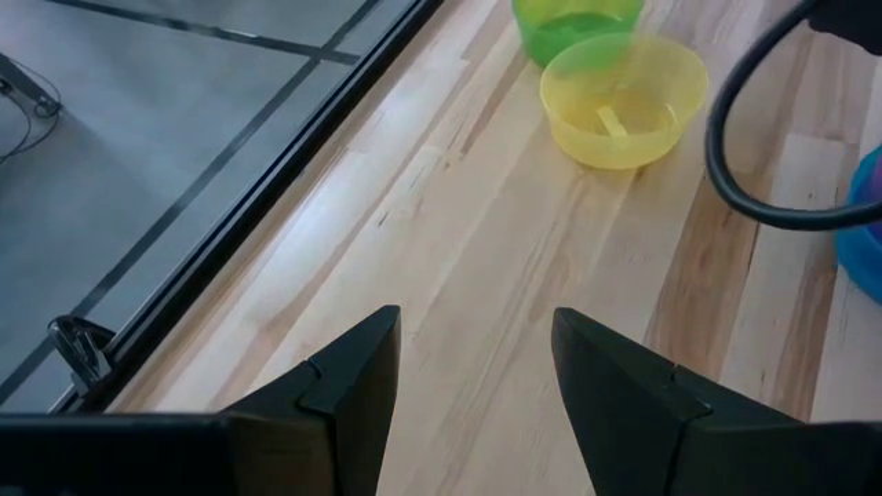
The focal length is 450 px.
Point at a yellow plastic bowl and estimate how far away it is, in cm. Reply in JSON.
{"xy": [623, 87], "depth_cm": 37.6}
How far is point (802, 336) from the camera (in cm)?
25.9
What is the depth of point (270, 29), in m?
2.297
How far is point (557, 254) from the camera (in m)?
0.321
